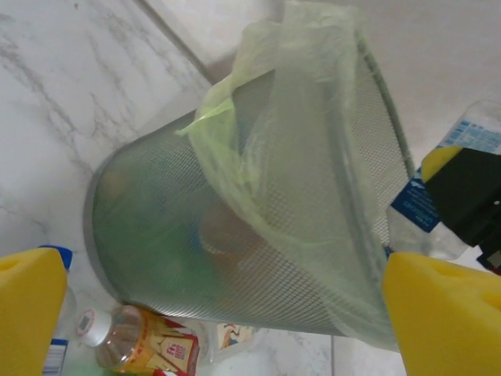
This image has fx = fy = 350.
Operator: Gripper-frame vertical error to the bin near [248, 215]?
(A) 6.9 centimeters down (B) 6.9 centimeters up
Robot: (A)
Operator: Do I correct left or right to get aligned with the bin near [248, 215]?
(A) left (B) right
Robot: (B)
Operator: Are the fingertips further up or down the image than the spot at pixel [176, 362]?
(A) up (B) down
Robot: (A)
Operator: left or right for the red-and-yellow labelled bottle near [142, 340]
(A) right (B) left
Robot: (B)
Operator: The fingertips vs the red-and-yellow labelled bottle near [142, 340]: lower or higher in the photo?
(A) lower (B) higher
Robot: (B)
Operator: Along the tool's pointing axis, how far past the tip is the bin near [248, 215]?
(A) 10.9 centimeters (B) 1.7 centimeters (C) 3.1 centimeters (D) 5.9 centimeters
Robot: (A)
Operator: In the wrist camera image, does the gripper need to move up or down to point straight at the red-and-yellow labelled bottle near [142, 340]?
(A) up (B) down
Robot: (B)
